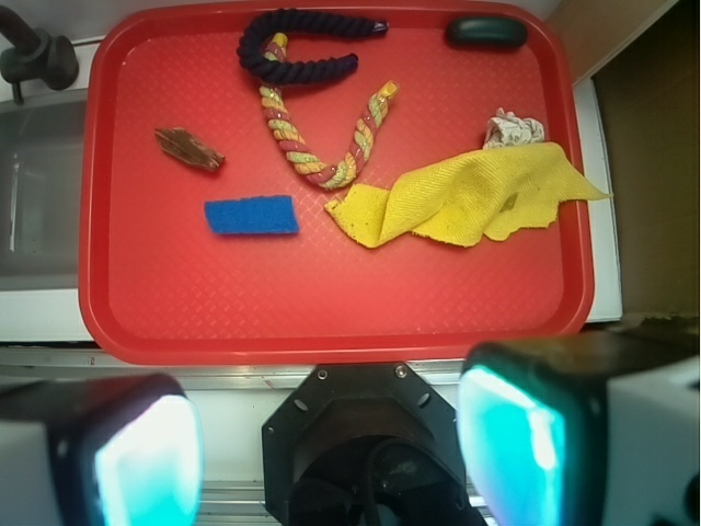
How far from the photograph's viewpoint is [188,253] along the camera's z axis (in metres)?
0.289

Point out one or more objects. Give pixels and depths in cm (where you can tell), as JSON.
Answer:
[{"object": "crumpled yellow cloth", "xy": [467, 196], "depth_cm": 28.1}, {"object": "grey faucet", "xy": [34, 56], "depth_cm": 26.8}, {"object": "navy curved rope", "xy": [307, 72]}, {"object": "multicoloured twisted rope", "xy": [359, 145]}, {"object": "red tray", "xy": [328, 318], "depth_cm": 28.6}]

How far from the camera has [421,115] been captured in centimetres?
29.8

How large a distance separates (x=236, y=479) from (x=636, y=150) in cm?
42.0

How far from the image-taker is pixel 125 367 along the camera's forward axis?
0.951 ft

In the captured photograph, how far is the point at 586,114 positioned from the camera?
30.5cm

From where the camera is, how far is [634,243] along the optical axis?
28.5cm

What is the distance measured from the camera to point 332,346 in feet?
0.895

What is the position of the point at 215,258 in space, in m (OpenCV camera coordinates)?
(-0.094, -0.008, 0.289)

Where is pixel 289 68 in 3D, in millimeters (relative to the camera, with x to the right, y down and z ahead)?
(-34, -157, 278)

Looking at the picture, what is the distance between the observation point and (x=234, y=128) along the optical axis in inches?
11.68

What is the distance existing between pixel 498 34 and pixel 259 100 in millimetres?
210

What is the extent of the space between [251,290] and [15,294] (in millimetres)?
213

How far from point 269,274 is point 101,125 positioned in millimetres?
188

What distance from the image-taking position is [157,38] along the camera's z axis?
30.3 centimetres
